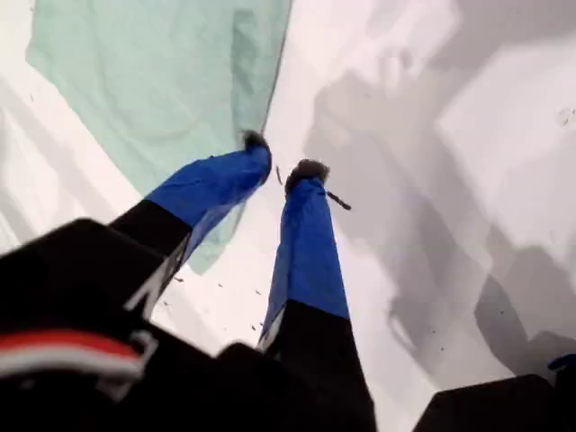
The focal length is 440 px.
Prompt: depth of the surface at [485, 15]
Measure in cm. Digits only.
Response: 14.6

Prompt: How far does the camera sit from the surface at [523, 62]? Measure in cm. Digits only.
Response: 14.3

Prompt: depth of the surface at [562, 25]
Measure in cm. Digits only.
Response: 13.4

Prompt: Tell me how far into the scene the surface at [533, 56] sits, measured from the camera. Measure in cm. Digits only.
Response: 14.1

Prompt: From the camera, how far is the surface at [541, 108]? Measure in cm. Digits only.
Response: 14.4

